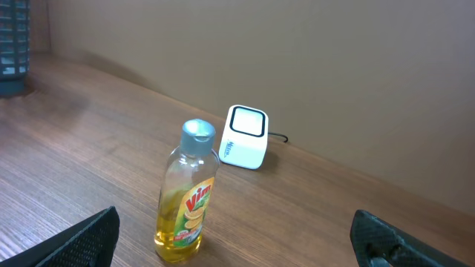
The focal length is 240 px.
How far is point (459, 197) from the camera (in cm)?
52.3
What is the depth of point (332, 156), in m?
0.606
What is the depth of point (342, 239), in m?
0.366
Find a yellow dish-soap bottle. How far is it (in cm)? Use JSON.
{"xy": [194, 159], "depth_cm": 22.6}
